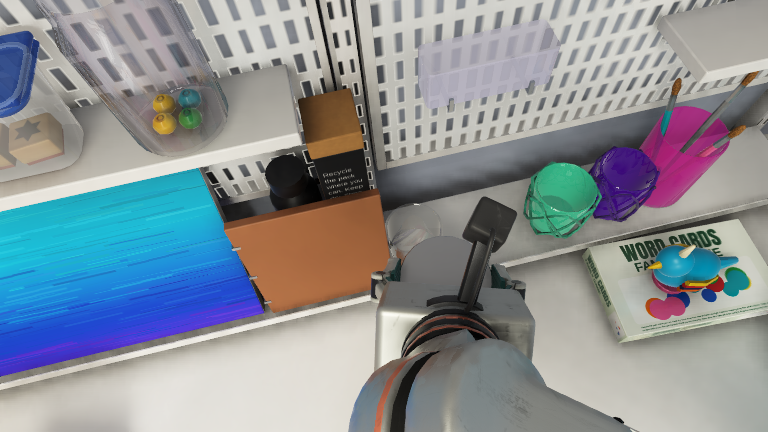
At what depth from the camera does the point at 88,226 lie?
0.51 metres

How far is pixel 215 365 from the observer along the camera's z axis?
25.49 inches

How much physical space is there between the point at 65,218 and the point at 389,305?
15.86 inches

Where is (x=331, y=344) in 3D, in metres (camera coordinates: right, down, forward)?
(-0.073, 0.178, 0.651)

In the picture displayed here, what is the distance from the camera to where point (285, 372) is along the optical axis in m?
0.64

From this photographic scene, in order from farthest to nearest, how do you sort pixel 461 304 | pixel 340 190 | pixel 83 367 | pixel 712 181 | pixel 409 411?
pixel 712 181 > pixel 83 367 > pixel 340 190 > pixel 461 304 > pixel 409 411

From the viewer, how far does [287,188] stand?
48.9 cm

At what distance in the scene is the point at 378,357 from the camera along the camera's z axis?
0.30 meters

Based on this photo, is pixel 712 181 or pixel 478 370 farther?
pixel 712 181

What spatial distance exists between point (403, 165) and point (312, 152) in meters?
0.24

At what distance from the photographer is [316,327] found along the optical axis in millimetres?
664

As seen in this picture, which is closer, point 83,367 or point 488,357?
point 488,357

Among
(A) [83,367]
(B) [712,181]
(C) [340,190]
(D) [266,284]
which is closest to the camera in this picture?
(C) [340,190]

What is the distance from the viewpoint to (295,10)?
382mm

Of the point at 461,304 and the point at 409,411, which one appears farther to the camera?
the point at 461,304

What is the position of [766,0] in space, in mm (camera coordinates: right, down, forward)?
(389, -219, 479)

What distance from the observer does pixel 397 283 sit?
0.34m

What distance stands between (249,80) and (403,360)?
0.30 meters

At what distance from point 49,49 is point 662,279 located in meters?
0.68

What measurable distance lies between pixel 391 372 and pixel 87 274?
482 mm

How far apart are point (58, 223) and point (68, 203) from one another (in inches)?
1.18

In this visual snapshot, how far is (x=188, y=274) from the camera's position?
574 millimetres

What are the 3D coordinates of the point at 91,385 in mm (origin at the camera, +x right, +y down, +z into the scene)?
(-400, 232, 645)
